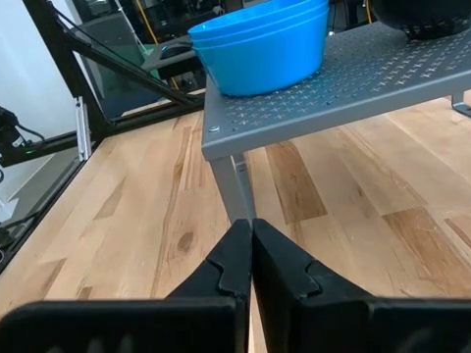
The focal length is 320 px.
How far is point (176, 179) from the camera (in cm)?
48.5
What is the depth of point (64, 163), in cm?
76.4
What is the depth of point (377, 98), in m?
0.200
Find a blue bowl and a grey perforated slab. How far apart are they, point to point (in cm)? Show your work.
Blue bowl: pixel (254, 65), depth ~ 24.1 cm
Grey perforated slab: pixel (384, 74), depth ~ 22.9 cm
Offset in the image plane ~ 9.3 cm
Depth offset = 24.1 - 22.9 = 1.2 cm
Straight-line distance = sqrt(offset in the image plane**2 + depth offset**2) = sqrt(9.3**2 + 1.2**2) = 9.4 cm
